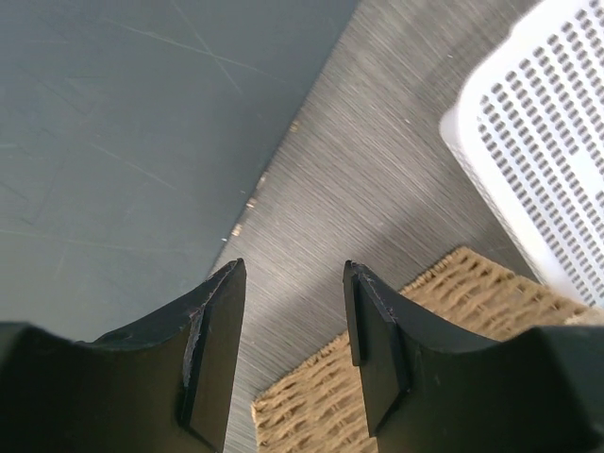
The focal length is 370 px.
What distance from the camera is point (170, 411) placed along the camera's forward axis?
6.7cm

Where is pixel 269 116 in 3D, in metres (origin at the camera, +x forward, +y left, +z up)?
(0.252, 0.023, 0.075)

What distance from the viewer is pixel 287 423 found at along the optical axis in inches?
11.52

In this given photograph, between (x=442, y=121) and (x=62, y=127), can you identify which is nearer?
(x=62, y=127)

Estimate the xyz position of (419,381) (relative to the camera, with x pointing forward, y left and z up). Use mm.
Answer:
(63, -20, -27)

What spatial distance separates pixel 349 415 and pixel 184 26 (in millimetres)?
285

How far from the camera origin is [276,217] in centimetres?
31.4

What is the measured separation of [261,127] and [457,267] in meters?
0.206

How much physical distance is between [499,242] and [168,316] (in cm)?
34.5

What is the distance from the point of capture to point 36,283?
0.826ft

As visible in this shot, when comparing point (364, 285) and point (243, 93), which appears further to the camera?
point (243, 93)

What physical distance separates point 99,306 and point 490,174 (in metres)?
0.277

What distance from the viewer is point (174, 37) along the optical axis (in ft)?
0.767

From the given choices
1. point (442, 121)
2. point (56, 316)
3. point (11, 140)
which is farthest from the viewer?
point (442, 121)

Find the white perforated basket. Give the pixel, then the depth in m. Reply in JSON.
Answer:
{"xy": [538, 142], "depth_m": 0.333}

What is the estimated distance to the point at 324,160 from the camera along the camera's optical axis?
0.310m

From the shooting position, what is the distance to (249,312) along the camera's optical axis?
32.8cm

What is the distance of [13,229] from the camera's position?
0.796ft
